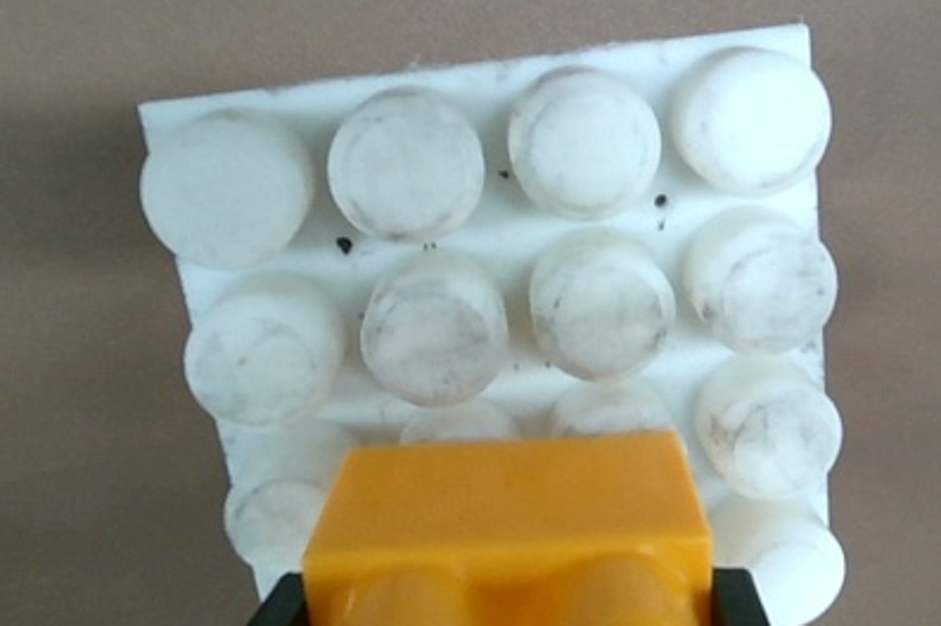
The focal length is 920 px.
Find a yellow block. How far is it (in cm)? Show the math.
Location: (517, 577)
Edges: (314, 621), (707, 603)
Apparent span = √((707 - 314)² + (621 - 603)²) = 393 px
Real span ≈ 5.8 cm
Distance = focal length · real span / apparent span = 920 · 5.8 / 393 = 13.6 cm
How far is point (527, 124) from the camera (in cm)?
16.1
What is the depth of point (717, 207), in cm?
18.1
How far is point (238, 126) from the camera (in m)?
0.160
